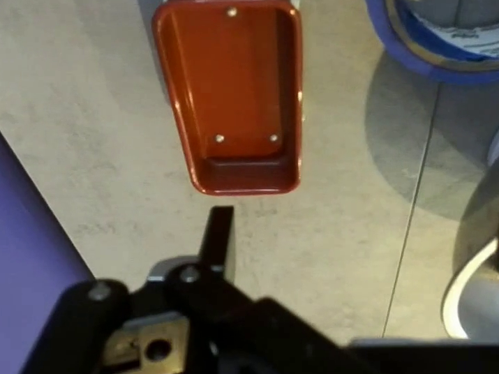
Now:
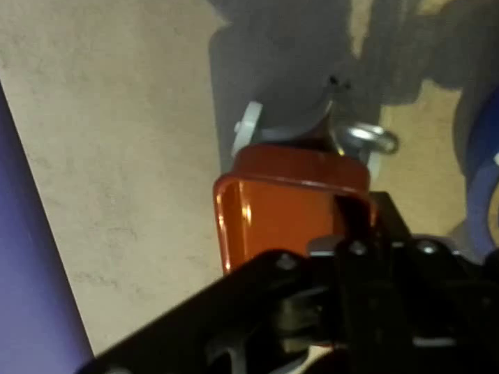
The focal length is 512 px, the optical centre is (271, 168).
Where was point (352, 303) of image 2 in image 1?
on the gripper
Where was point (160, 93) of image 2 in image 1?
[86, 7]
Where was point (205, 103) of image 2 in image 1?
[129, 5]
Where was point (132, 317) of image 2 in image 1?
[139, 258]
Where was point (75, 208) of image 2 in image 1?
[52, 158]
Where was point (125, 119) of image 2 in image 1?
[66, 46]
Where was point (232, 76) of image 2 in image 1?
out of view
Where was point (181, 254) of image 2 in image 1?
[159, 173]
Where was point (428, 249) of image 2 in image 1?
on the gripper
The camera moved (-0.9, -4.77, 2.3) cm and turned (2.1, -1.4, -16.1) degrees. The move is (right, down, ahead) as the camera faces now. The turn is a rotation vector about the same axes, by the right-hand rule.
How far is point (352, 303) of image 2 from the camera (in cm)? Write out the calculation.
Same point in image 1: it moves with the camera, so can't triangulate
Depth ≈ 9.7 cm
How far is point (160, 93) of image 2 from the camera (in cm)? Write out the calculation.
Same point in image 1: (86, 7)
Lens distortion: small
Without the rotation = (86, 7) rotated by (-2.1, 1.4, 16.1) degrees = (150, -14)
Disparity in y = -14 - 93 = -107 px
Pixels from centre = -14 - 168 = -182 px
Depth = (focal length · move down - pixels from centre · move ahead) / disparity = (512 · (-4.77) - (-182) · 2.3) / (-107) = (-2442.24 - (-418.6)) / (-107) = -2023.64 / (-107) = 18.9 cm
